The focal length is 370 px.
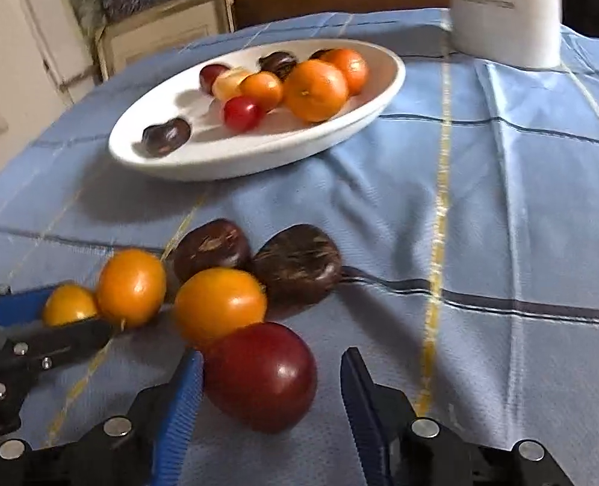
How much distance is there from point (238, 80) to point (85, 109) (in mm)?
373

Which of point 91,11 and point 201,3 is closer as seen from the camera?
point 201,3

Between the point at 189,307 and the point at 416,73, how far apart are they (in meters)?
0.321

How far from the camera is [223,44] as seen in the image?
0.588 metres

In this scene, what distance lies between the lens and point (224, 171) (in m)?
0.220

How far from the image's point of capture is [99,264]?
0.223m

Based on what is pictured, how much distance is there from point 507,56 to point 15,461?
1.527ft

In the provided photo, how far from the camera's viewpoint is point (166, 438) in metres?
0.070

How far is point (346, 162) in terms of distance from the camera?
24.0 centimetres

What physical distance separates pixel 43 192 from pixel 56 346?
0.289 metres

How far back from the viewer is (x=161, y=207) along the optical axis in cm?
25.3

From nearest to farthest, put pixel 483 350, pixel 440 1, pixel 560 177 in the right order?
1. pixel 483 350
2. pixel 560 177
3. pixel 440 1

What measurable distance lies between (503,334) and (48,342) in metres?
0.197

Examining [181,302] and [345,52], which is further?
[345,52]

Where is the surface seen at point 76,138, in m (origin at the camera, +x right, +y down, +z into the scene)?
(-0.299, -0.147, 0.426)

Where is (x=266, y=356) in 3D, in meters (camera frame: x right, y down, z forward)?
(-0.010, 0.036, 0.115)

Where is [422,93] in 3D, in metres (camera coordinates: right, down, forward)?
(0.111, -0.134, 0.300)

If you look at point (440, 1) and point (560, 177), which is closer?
point (560, 177)

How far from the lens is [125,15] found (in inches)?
49.90

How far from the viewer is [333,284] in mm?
160

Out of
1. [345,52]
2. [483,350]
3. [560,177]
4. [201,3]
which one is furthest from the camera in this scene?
[201,3]

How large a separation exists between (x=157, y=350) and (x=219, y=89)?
0.803ft

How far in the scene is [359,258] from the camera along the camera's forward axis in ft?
0.596
